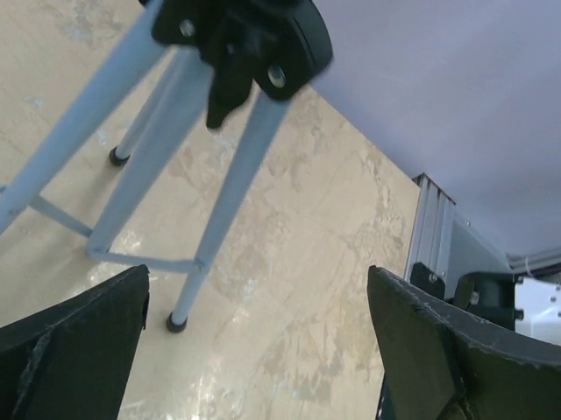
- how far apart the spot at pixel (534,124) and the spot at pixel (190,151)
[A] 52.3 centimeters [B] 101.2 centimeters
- [A]
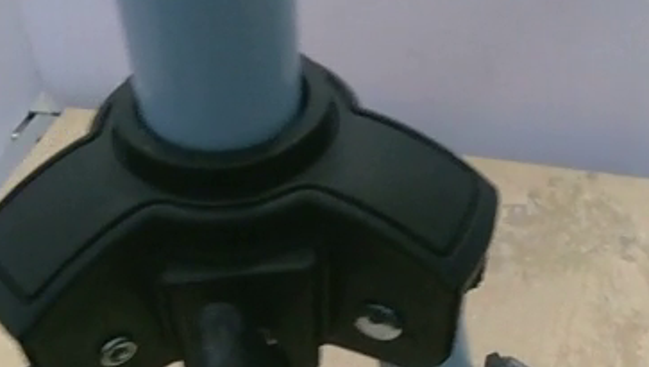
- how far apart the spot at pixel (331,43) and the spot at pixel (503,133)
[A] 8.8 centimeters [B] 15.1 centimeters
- [B]
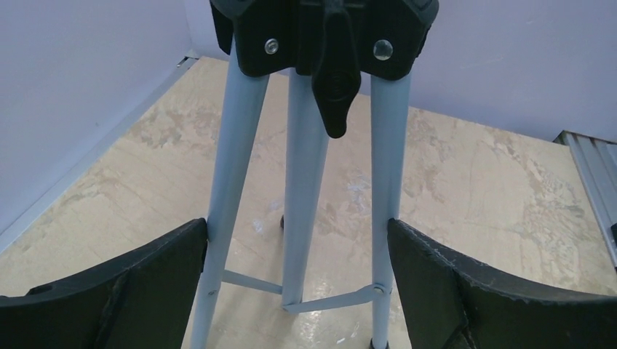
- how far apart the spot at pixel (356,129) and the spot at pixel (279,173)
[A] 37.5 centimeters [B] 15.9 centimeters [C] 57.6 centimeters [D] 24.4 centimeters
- [B]
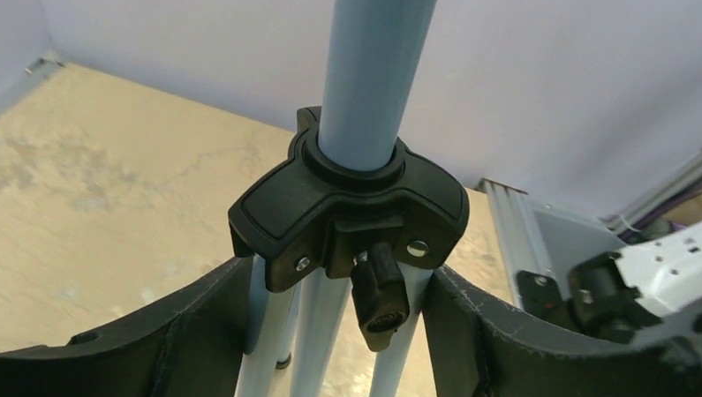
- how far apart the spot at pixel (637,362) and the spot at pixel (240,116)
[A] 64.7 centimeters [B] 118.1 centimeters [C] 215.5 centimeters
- [A]
